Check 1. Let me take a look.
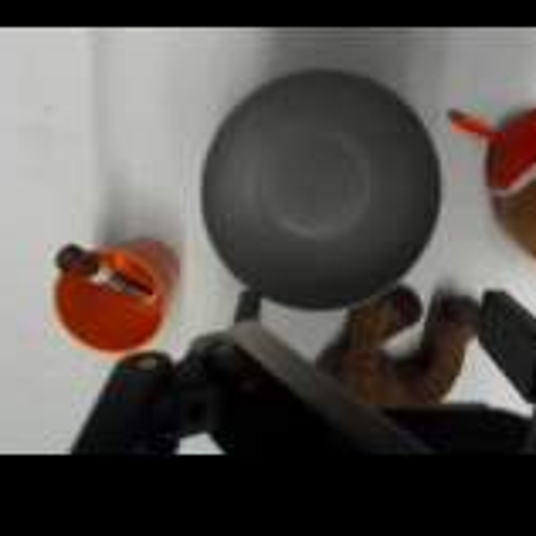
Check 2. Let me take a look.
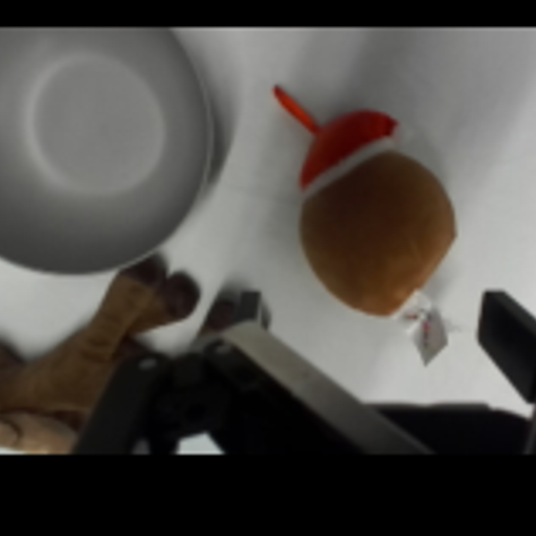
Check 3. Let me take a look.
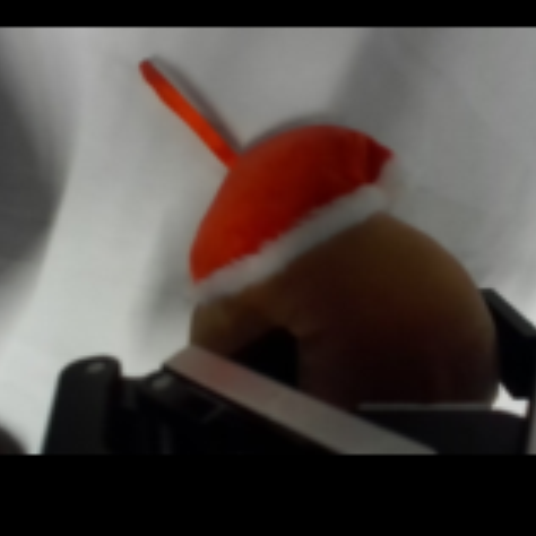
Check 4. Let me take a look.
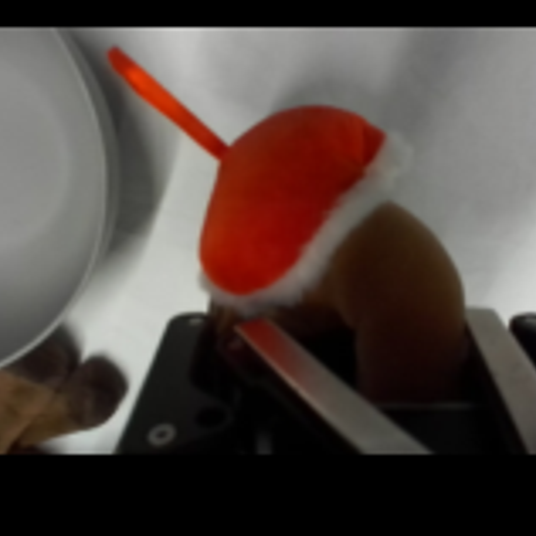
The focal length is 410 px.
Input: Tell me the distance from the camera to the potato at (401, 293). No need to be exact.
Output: about 108 millimetres
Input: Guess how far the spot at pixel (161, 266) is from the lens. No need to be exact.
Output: about 214 millimetres
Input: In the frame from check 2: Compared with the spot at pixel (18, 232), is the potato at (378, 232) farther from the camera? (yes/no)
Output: no
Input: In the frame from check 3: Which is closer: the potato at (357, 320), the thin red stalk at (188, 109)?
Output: the potato
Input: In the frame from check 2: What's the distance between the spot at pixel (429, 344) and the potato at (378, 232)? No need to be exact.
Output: about 78 millimetres
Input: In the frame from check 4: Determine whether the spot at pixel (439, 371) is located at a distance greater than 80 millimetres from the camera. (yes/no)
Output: yes
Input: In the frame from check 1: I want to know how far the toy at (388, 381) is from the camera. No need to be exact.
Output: about 358 millimetres
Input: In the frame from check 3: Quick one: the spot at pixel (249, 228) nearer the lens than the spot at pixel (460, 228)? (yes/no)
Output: yes
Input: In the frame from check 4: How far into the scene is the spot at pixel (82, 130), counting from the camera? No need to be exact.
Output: about 187 millimetres
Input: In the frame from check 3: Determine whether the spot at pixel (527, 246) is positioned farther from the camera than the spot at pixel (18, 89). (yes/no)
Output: yes
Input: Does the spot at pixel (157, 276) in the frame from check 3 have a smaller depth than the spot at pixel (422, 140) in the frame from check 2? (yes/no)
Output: yes
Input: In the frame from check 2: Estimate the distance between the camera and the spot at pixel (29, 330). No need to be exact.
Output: about 333 millimetres
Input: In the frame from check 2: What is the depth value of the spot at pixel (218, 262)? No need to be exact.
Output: about 320 millimetres
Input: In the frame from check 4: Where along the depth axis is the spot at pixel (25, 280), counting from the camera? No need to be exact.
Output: about 199 millimetres
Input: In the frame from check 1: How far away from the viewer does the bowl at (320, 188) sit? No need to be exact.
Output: about 350 millimetres
